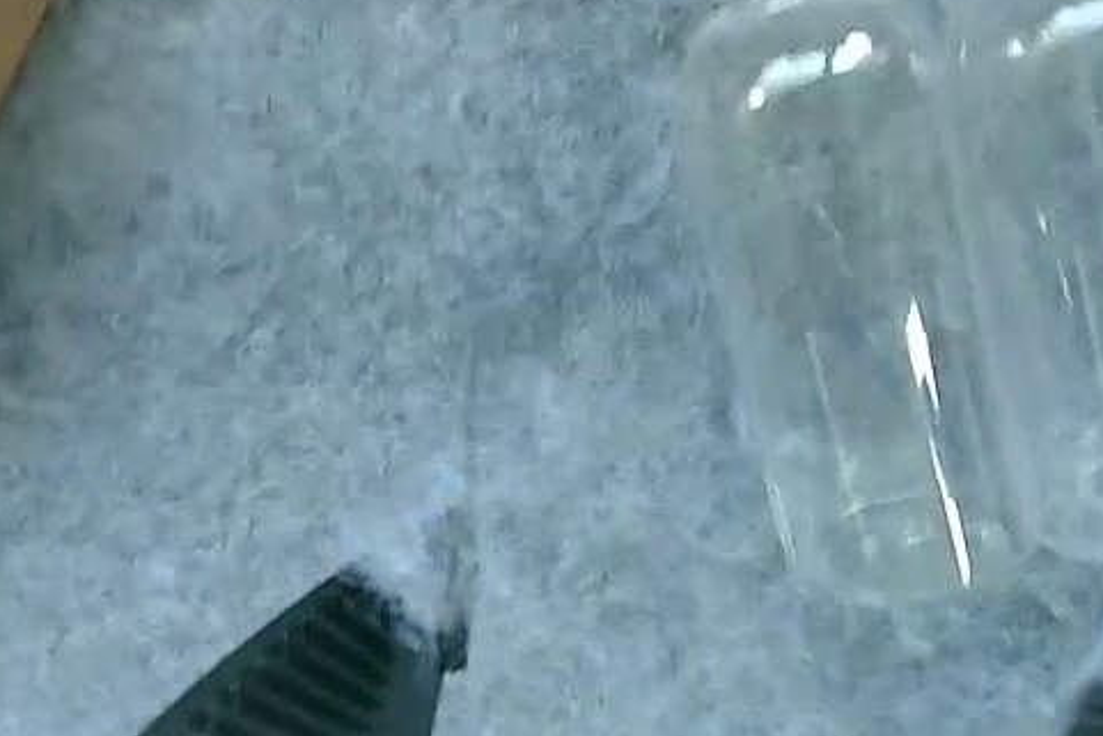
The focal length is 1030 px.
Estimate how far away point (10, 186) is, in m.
0.195
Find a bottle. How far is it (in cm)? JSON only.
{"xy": [812, 157], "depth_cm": 18.4}
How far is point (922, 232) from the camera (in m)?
0.185
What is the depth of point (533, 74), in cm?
18.4
